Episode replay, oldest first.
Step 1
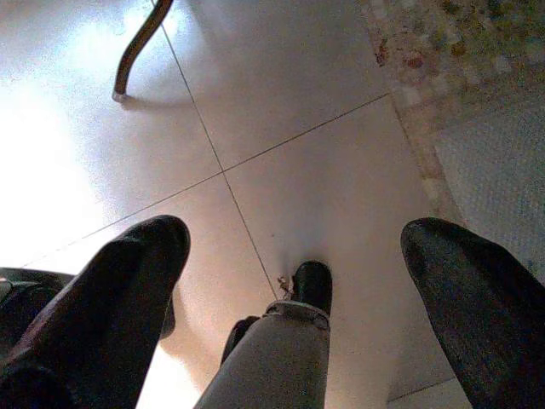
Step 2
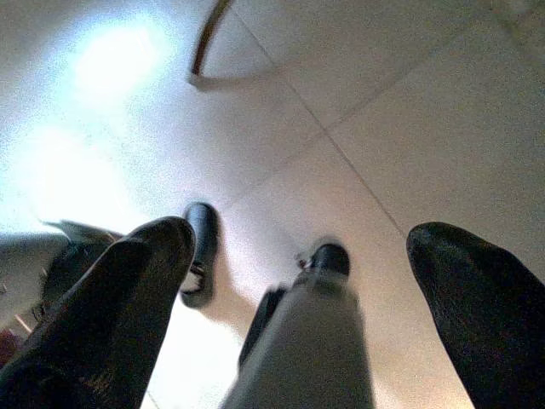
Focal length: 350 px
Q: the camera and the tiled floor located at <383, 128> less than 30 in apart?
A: yes
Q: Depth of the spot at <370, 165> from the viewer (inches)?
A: about 23.0 in
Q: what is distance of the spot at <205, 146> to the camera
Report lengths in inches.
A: about 24.2 in
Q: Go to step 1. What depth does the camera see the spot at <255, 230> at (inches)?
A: about 24.9 in
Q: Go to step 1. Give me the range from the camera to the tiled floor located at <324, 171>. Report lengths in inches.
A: about 24.5 in
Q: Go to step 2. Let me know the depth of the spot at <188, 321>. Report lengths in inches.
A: about 25.0 in
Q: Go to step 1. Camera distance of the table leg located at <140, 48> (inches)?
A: about 22.2 in
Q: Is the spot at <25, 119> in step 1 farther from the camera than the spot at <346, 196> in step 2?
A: yes
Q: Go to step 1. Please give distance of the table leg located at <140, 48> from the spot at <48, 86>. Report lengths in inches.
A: about 10.0 in
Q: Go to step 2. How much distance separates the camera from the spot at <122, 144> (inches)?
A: about 24.9 in
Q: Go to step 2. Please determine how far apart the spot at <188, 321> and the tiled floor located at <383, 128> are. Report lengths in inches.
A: about 19.2 in
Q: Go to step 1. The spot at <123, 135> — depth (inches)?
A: about 26.0 in
